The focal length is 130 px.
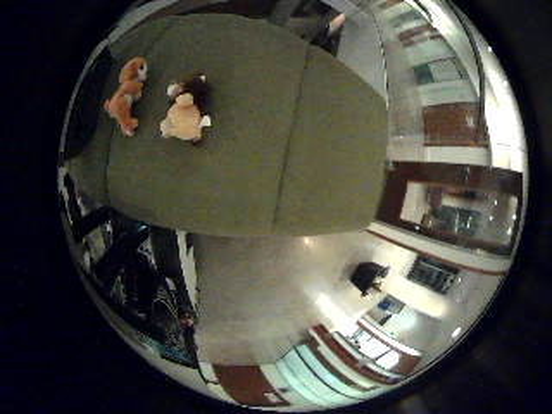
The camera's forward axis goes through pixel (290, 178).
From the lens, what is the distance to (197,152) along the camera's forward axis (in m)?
0.27

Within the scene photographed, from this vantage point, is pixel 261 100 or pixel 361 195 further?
pixel 361 195

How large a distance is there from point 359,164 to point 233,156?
486 mm

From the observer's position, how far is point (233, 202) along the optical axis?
0.32 meters

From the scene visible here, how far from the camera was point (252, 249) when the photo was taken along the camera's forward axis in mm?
802

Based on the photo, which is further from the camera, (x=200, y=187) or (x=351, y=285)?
(x=351, y=285)

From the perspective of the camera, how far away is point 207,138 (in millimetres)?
273

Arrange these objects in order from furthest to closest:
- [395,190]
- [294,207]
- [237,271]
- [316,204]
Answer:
[395,190], [237,271], [316,204], [294,207]

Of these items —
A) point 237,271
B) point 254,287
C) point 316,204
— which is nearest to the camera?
point 316,204

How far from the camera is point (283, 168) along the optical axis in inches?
14.64

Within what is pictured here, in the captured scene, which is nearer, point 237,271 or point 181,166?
point 181,166

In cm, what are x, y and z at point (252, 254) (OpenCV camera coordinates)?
(-28.0, 55.9, 80.1)

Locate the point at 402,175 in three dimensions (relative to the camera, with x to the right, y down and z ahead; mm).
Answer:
(1360, -5, 1270)

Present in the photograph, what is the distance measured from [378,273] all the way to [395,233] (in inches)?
23.64

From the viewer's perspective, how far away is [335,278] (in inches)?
48.42

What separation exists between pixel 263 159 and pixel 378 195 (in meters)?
0.64

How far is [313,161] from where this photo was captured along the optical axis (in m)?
0.41

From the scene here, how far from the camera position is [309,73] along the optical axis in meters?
0.38

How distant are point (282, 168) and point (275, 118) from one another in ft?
0.47

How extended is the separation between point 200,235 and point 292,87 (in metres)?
0.91

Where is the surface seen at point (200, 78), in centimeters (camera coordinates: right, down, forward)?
(-18.5, -19.6, 18.2)

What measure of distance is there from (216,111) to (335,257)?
1521mm

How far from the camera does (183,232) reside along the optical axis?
1.325 ft
